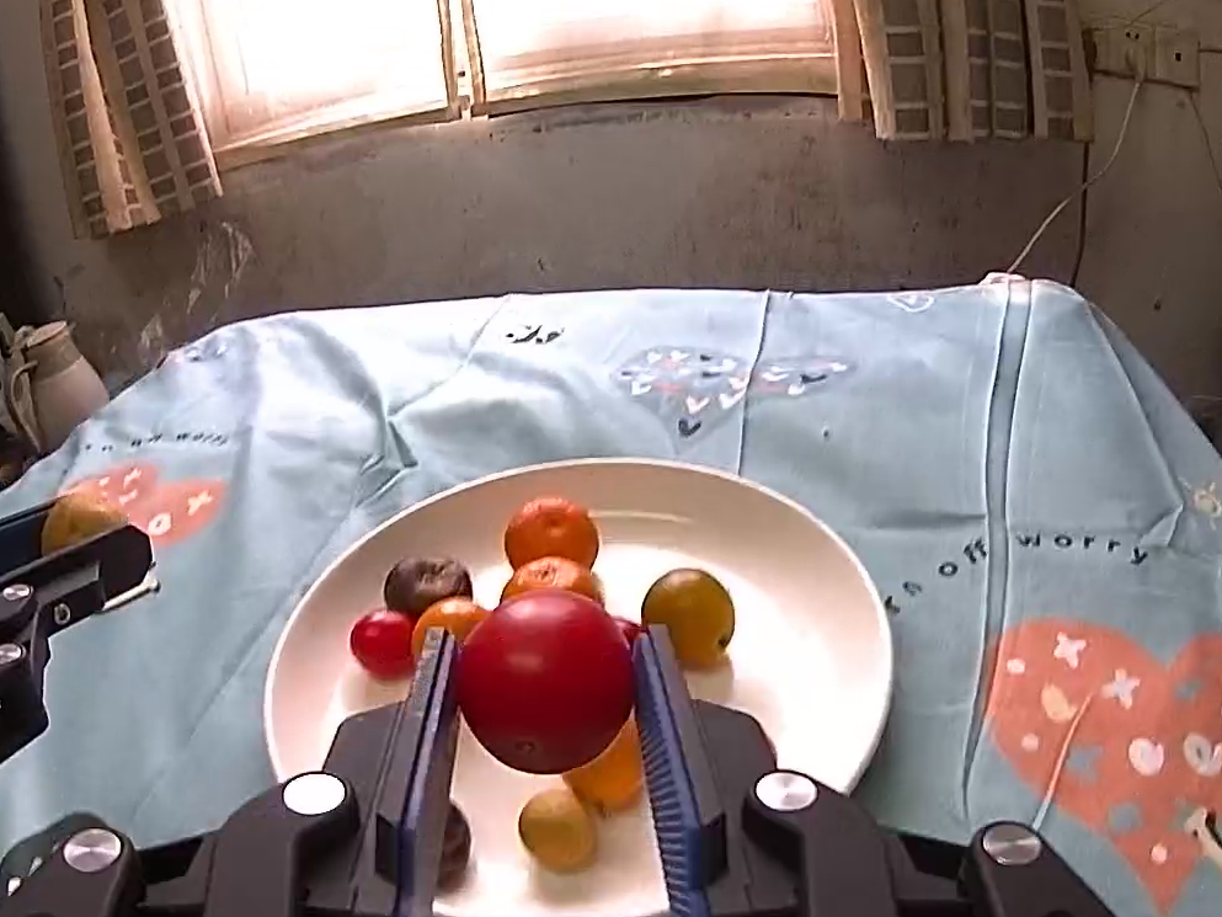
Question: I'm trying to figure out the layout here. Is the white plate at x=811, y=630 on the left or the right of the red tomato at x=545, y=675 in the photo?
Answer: Right

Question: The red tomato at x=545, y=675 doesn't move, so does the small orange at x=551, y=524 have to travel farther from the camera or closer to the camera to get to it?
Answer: Closer

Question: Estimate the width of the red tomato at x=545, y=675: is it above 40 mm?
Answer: Nope

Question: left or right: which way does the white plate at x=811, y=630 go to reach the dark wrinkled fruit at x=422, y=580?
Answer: Left

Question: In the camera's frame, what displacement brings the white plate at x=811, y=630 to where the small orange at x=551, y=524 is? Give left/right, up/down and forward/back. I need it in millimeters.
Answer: Left: 110 mm, up: 42 mm and forward: 49 mm

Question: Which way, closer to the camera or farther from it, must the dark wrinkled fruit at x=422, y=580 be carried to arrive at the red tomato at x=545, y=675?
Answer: Closer

